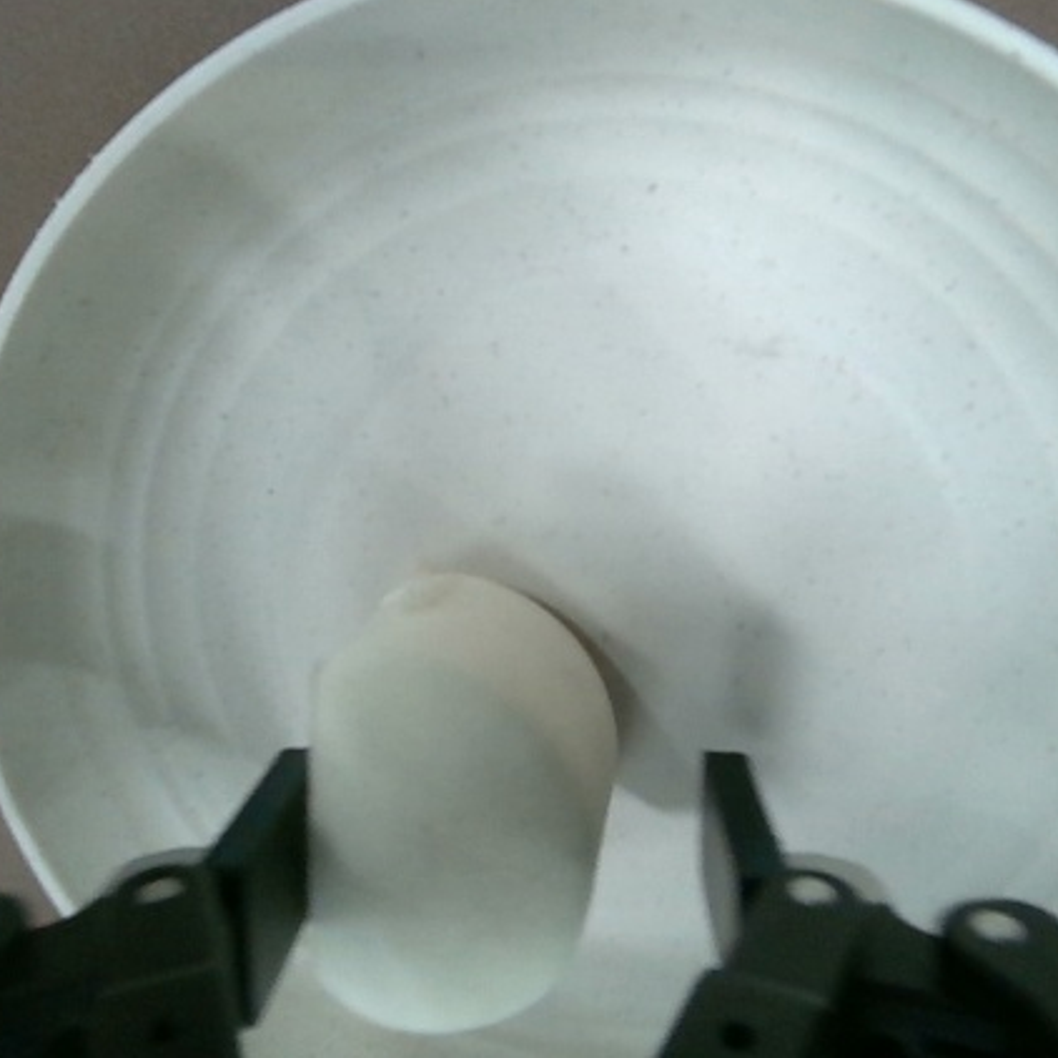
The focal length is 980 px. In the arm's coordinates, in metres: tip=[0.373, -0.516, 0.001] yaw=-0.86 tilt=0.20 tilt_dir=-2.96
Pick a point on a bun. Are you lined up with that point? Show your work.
Bun: pixel (467, 808)
Going straight down, the gripper lands at: (511, 834)
Gap right in the picture ≈ -0.001 m
Gap up in the picture ≈ 0.023 m
Picture right, in the arm's axes = (cos(yaw), sin(yaw)) = (cos(-0.86), sin(-0.86)) = (0.652, -0.758)
Picture up, in the arm's axes = (-sin(yaw), cos(yaw)) = (0.758, 0.652)
Move = gap right × picture right + gap up × picture up = -0.001 × (0.652, -0.758) + 0.023 × (0.758, 0.652) = (0.017, 0.016) m
Target = tip + move = (0.373, -0.516) + (0.017, 0.016) = (0.390, -0.500) m
Distance to move = √(0.017² + 0.016²) = 0.023 m
Lined up (within 0.02 m)? 0.023 ≥ 0.02, so no
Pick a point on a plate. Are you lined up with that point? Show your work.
Plate: pixel (768, 307)
Going straight down, the gripper lands at: (511, 834)
Gap right in the picture ≈ 0.040 m
Gap up in the picture ≈ 0.088 m
Picture right, in the arm's axes = (cos(yaw), sin(yaw)) = (cos(-0.86), sin(-0.86)) = (0.652, -0.758)
Picture up, in the arm's axes = (-sin(yaw), cos(yaw)) = (0.758, 0.652)
Move = gap right × picture right + gap up × picture up = 0.040 × (0.652, -0.758) + 0.088 × (0.758, 0.652) = (0.093, 0.027) m
Target = tip + move = (0.373, -0.516) + (0.093, 0.027) = (0.466, -0.489) m
Distance to move = √(0.093² + 0.027²) = 0.097 m
Lined up (within 0.02 m)? 0.097 ≥ 0.02, so no
